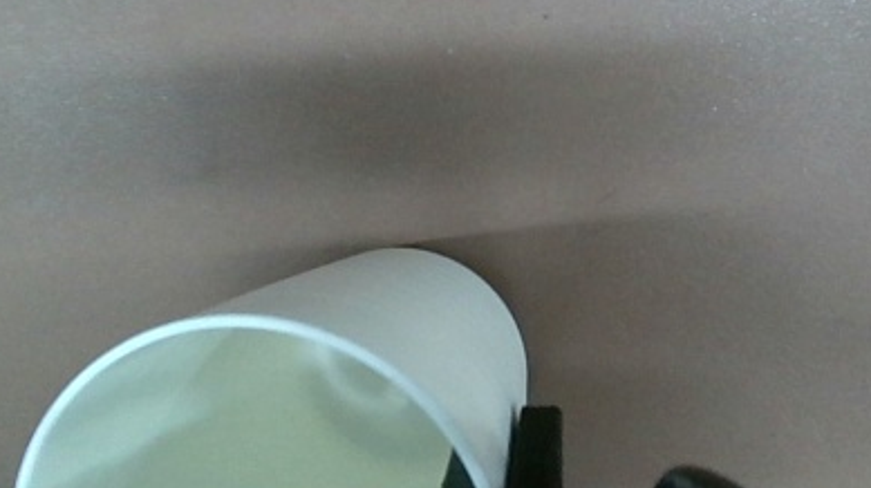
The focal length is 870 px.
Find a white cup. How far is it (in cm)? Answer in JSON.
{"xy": [325, 395], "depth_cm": 21.2}
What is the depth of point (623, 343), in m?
0.204
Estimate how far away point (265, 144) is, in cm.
20.5
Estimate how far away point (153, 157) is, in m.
0.208
